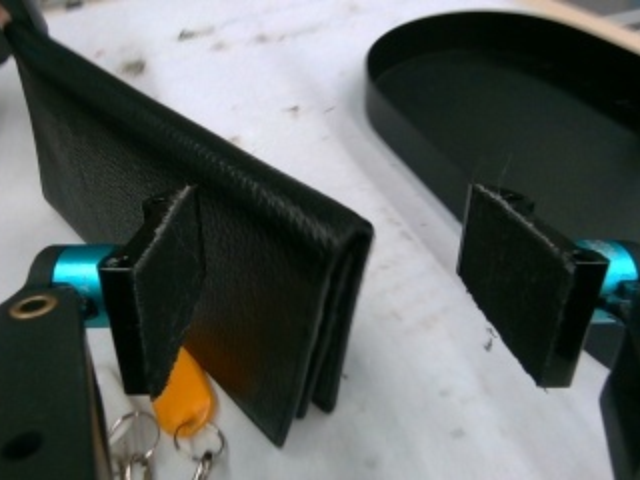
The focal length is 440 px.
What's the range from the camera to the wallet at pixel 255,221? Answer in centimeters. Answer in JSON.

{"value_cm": 11.3}

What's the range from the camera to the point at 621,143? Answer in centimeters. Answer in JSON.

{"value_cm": 26.0}

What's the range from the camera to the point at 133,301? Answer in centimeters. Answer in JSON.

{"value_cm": 7.0}

